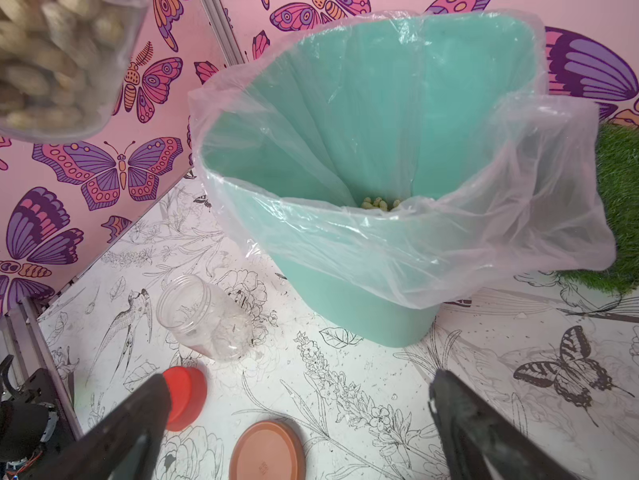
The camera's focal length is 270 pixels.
Straight-line range from the fingertips to the brown lid at pixel column 267, row 455: 269 millimeters.
The gripper's remaining advance to be level with the jar at pixel column 206, row 322 is 168 millimeters.
The alignment correction needed for the teal bin at pixel column 363, row 112 in the end effector's frame is 72 millimeters to the right and 67 millimeters up.
For the fingertips to be even with the teal bin at pixel column 363, row 112, the arm must advance 280 millimeters.
